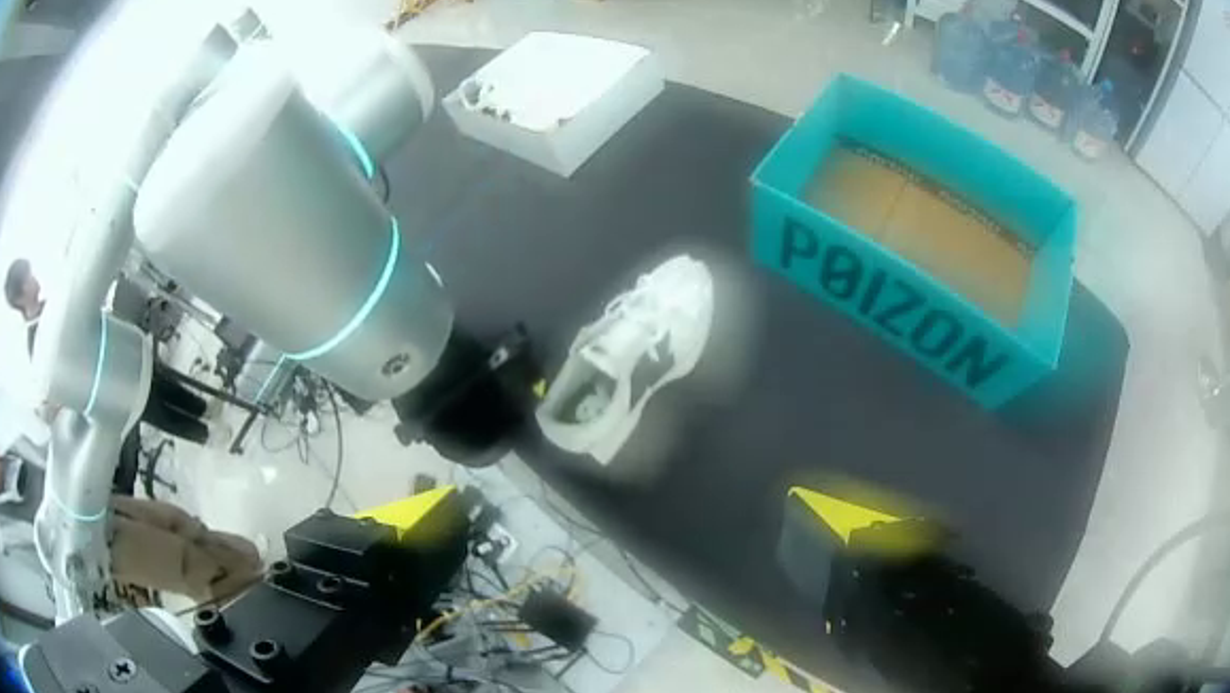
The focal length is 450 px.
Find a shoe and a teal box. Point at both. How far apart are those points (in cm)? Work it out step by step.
Shoe: at (646, 343), depth ≈ 50.8 cm
Teal box: at (886, 294), depth ≈ 44.4 cm
Difference across the image ≈ 27.5 cm
Depth difference = 50.8 - 44.4 = 6.4 cm
Distance = √(difference across the image² + depth difference²) = √(27.5² + 6.4²) = 28.2 cm
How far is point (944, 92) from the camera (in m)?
1.626
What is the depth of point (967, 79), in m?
1.507
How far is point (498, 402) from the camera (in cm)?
31.2
